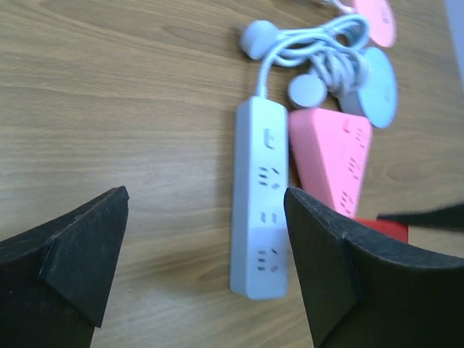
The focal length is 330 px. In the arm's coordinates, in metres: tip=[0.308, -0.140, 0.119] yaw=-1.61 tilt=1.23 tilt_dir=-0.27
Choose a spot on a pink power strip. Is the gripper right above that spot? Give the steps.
Pink power strip: pixel (330, 141)
Going straight down, the gripper lands at: (128, 214)
Error right in the picture ≈ 0.180 m
Error up in the picture ≈ 0.075 m
Picture right, in the arm's axes = (cos(yaw), sin(yaw)) = (cos(-1.61), sin(-1.61)) = (-0.039, -0.999)
Picture up, in the arm's axes = (-sin(yaw), cos(yaw)) = (0.999, -0.039)
Move = error right · picture right + error up · picture up = 0.180 · (-0.039, -0.999) + 0.075 · (0.999, -0.039) = (0.068, -0.183) m
New position = tip + move = (0.308, -0.140) + (0.068, -0.183) = (0.376, -0.323) m
Distance to move = √(0.068² + (-0.183)²) = 0.195 m
Lined up (within 0.02 m)? 0.195 ≥ 0.02, so no
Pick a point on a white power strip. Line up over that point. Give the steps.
White power strip: pixel (260, 236)
Going straight down, the gripper lands at: (128, 214)
Error right in the picture ≈ 0.104 m
Error up in the picture ≈ -0.016 m
Picture right, in the arm's axes = (cos(yaw), sin(yaw)) = (cos(-1.61), sin(-1.61)) = (-0.039, -0.999)
Picture up, in the arm's axes = (-sin(yaw), cos(yaw)) = (0.999, -0.039)
Move = error right · picture right + error up · picture up = 0.104 · (-0.039, -0.999) + (-0.016) · (0.999, -0.039) = (-0.020, -0.103) m
New position = tip + move = (0.308, -0.140) + (-0.020, -0.103) = (0.288, -0.243) m
Distance to move = √((-0.020)² + (-0.103)²) = 0.105 m
Lined up already (within 0.02 m)? 0.105 ≥ 0.02, so no
